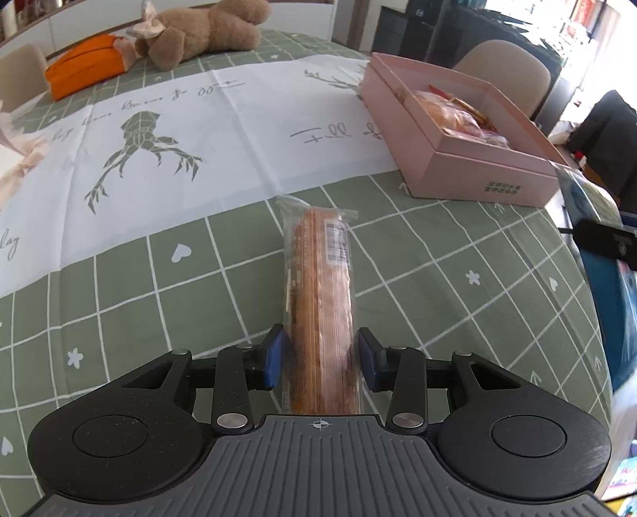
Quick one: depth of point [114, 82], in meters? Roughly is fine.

The depth is 0.33m.

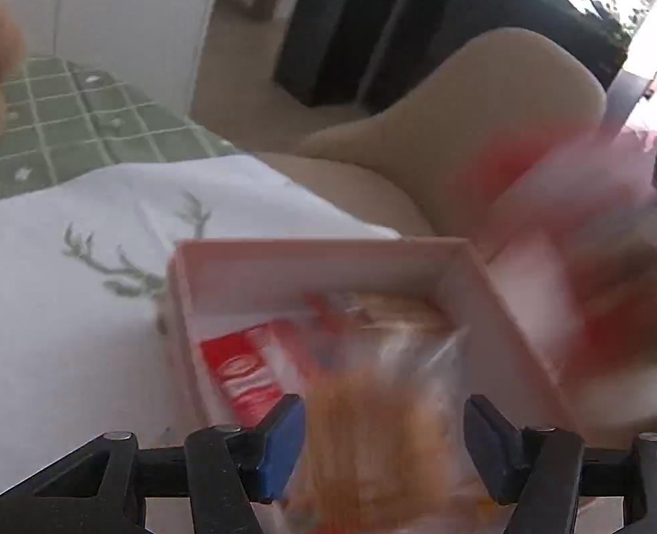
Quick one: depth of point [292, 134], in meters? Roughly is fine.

The depth is 2.02m.

